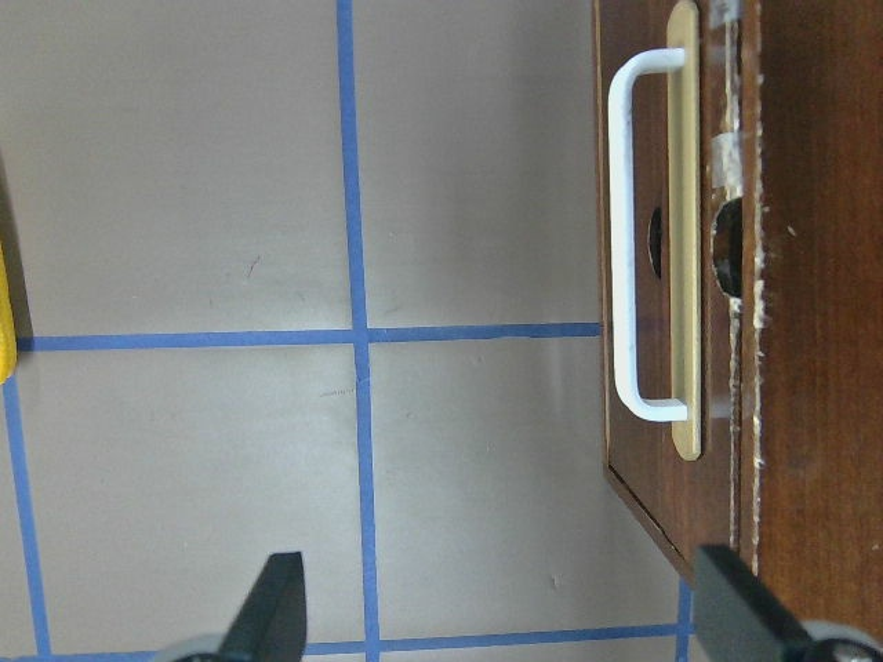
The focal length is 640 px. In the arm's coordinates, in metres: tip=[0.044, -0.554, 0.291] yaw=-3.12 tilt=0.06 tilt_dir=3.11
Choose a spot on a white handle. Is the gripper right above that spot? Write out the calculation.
White handle: pixel (660, 61)
Spot straight below the gripper: (441, 366)
Offset right in the picture ≈ 0.091 m
Offset up in the picture ≈ 0.159 m
Picture right, in the arm's axes = (cos(yaw), sin(yaw)) = (cos(-3.12), sin(-3.12)) = (-1.000, -0.022)
Picture up, in the arm's axes = (-sin(yaw), cos(yaw)) = (0.022, -1.000)
Move = offset right × picture right + offset up × picture up = 0.091 × (-1.000, -0.022) + 0.159 × (0.022, -1.000) = (-0.088, -0.161) m
Goal = tip + move = (0.044, -0.554) + (-0.088, -0.161) = (-0.044, -0.715) m
Length of the move = √((-0.088)² + (-0.161)²) = 0.183 m
Lined up (within 0.02 m)? 0.183 ≥ 0.02, so no
